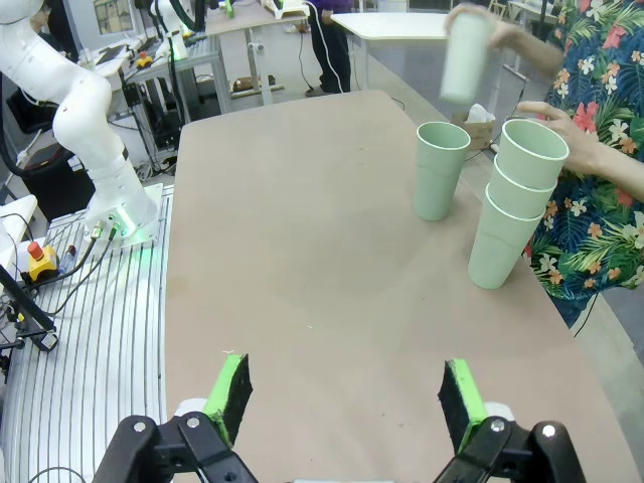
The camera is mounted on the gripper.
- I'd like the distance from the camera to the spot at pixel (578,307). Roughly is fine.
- approximately 61cm
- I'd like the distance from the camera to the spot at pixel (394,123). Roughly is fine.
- approximately 88cm
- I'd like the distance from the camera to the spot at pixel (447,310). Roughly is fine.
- approximately 51cm
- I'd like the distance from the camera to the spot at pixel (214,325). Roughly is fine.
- approximately 52cm
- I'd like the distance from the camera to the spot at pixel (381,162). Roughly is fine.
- approximately 76cm
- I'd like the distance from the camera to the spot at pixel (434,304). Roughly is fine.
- approximately 52cm
